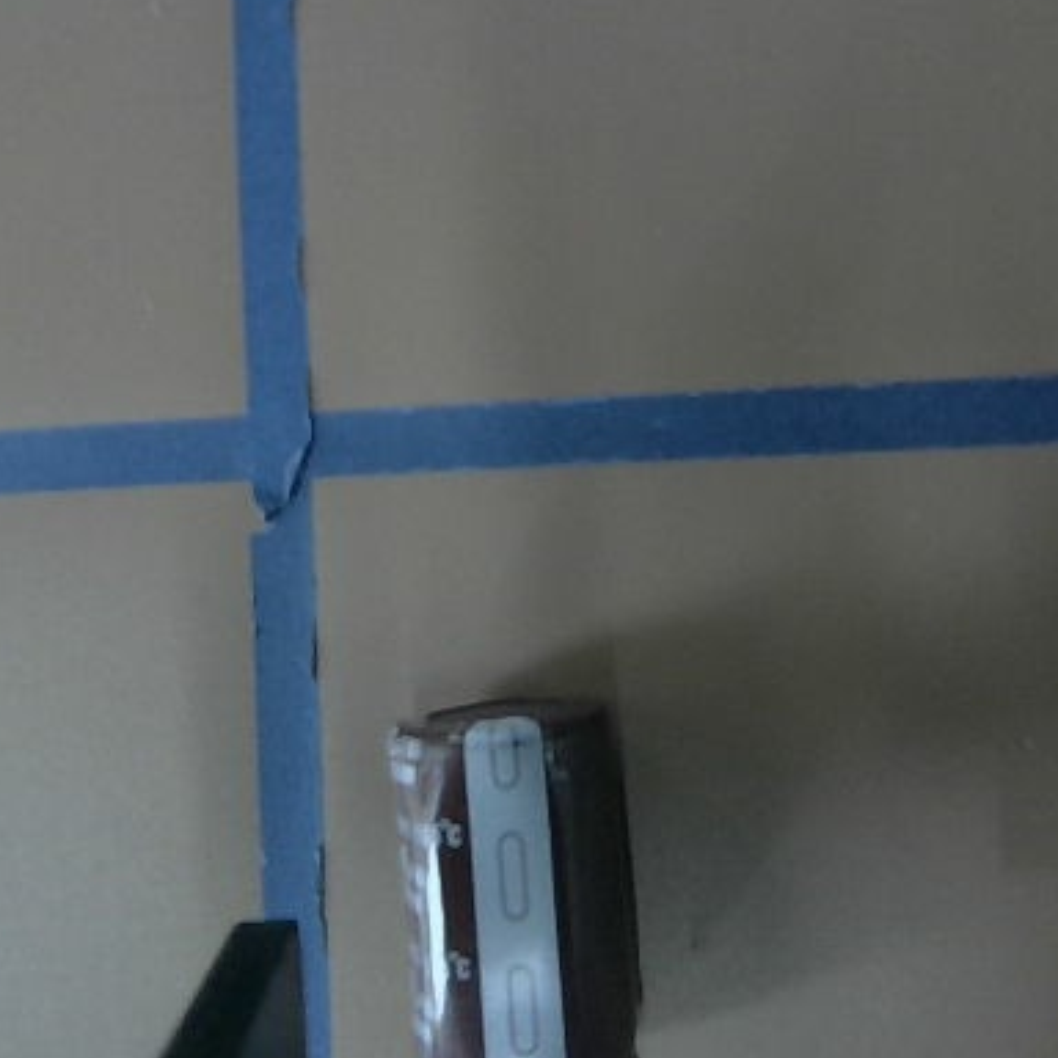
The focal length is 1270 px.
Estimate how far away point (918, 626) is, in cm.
18.0
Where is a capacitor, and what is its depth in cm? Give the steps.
Location: (508, 786)
Edge pixels: (411, 929), (634, 912)
Size in the image = √((634 - 411)² + (929 - 912)²) = 224 px
Physical size ≈ 2.9 cm
Distance from the camera = focal length × physical size / size in the image = 1270 × 2.9 / 224 = 16.4 cm
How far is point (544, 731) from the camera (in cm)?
15.9
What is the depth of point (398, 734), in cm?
16.7
